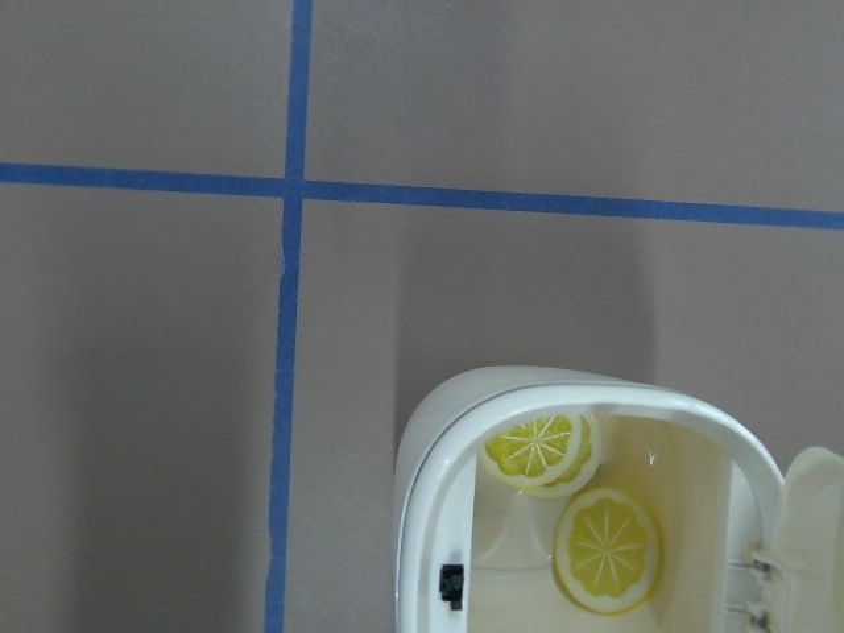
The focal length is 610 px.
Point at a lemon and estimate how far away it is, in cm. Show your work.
Position in the image: (608, 547)
Endpoints: (554, 550), (660, 550)
Apparent size = 660 - 554 = 106 px
True size ≈ 5.2 cm
Distance from the camera = focal length · true size / apparent size = 610 · 5.2 / 106 = 29.9 cm
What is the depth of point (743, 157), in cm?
34.5
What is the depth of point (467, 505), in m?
0.201
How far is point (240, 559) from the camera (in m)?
0.320
